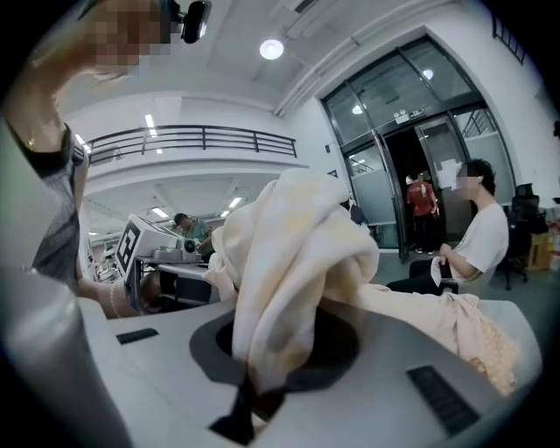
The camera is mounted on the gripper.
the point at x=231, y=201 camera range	4.66 m
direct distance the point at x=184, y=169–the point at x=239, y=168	1.08 m
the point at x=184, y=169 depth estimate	1.98 m
